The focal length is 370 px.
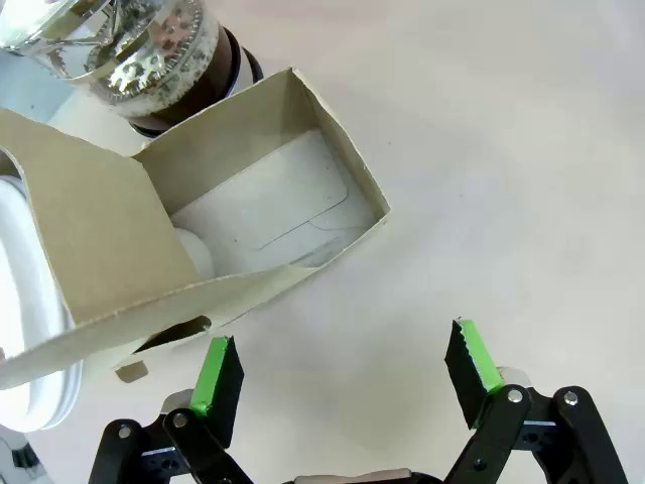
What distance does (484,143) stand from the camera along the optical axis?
0.230 m

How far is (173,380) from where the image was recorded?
0.825 feet

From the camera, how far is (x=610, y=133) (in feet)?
0.705

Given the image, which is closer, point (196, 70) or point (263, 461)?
point (196, 70)

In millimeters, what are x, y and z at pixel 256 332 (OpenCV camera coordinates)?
(-45, 58, 245)

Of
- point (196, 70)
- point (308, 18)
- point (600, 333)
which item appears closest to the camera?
point (196, 70)

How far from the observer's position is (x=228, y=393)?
4.39 inches

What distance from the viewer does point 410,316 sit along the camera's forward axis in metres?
0.231

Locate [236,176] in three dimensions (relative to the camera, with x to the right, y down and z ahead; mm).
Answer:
(-61, -50, 253)

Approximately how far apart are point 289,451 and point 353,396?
6.5 centimetres

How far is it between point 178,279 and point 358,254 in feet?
0.412

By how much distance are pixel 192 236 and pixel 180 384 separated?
4.45 inches

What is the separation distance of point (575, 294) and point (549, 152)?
0.103 meters

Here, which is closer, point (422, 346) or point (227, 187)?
point (422, 346)

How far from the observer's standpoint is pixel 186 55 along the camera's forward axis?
0.158 meters

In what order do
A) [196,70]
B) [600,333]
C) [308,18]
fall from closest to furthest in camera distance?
1. [196,70]
2. [600,333]
3. [308,18]

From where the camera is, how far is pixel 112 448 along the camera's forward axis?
7.5 centimetres

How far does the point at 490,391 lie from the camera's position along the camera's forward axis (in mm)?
93

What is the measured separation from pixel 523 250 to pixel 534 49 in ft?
0.536

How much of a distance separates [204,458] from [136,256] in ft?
0.249

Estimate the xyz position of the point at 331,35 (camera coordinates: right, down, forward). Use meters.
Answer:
(0.007, -0.163, 0.250)

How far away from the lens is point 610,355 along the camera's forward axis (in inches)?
8.11

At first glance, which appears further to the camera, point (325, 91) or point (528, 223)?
point (325, 91)
